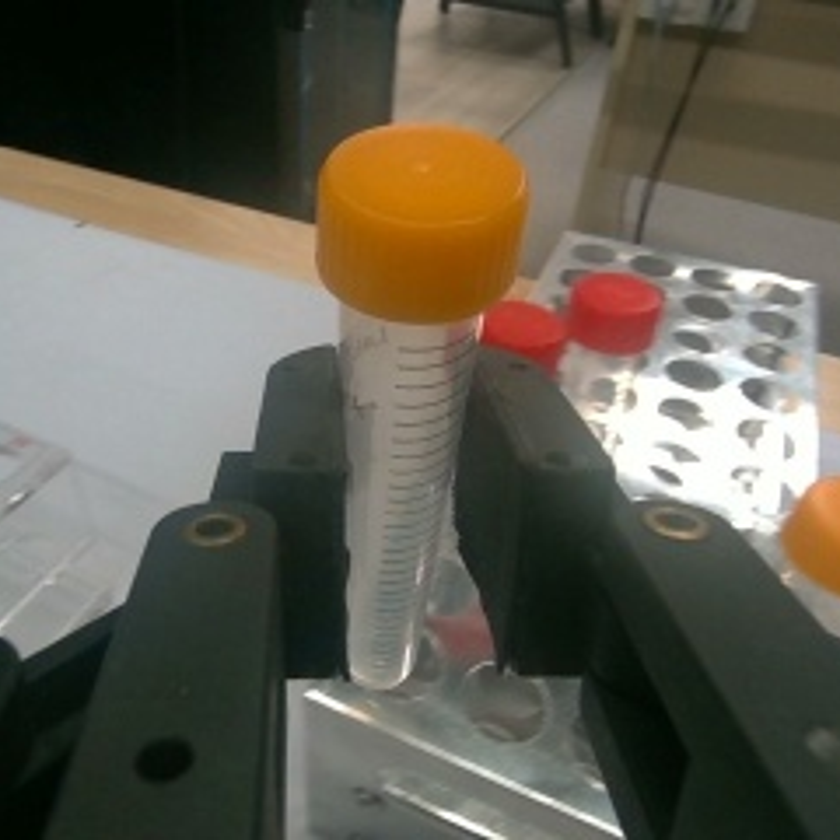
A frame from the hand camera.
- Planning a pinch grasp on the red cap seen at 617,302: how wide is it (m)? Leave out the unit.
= 0.020
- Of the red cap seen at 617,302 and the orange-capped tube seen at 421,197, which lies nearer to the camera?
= orange-capped tube
